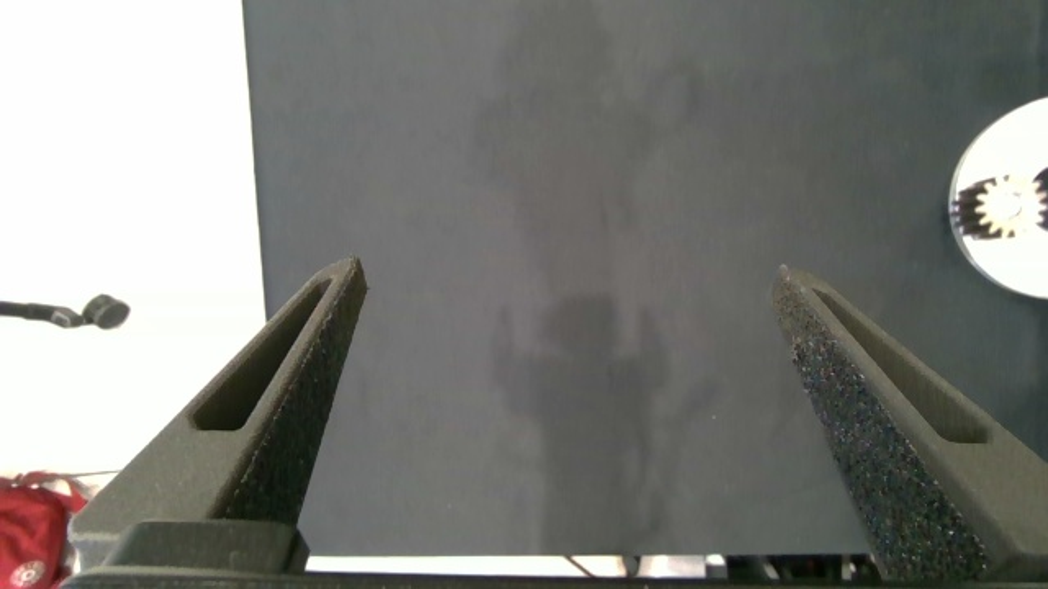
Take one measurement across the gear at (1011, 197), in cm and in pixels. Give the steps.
Real span ≈ 4.0 cm
Opposite edges: (1011, 175), (1011, 236)
Apparent span = 236 - 175 = 61 px
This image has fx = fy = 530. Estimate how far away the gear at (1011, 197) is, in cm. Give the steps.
Depth = focal length · real span / apparent span = 530 · 4.0 / 61 = 34.8 cm
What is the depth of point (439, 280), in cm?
42.8
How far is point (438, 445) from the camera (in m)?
0.432
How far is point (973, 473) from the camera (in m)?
0.072
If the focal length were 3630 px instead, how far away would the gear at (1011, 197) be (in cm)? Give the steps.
Depth = focal length · real span / apparent span = 3630 · 4.0 / 61 = 238.0 cm
